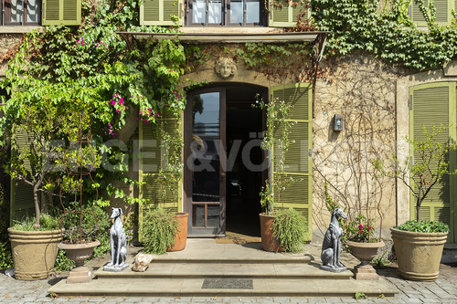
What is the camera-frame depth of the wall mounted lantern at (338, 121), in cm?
598.0
